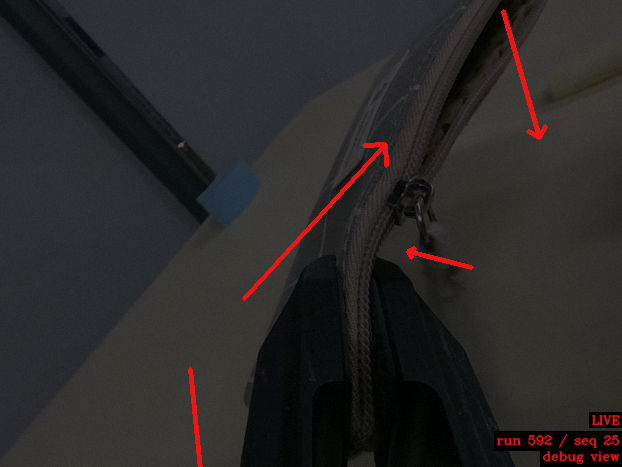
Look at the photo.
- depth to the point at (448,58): 3.4 in
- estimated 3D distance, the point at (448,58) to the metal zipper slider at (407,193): 1.3 in
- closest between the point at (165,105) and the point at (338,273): the point at (338,273)
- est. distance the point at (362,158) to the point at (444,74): 1.2 in
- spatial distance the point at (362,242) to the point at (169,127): 32.7 in
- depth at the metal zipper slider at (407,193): 3.2 in
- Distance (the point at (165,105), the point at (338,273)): 33.4 in
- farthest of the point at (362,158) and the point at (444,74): the point at (362,158)
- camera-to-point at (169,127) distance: 32.0 in
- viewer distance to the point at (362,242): 3.0 in
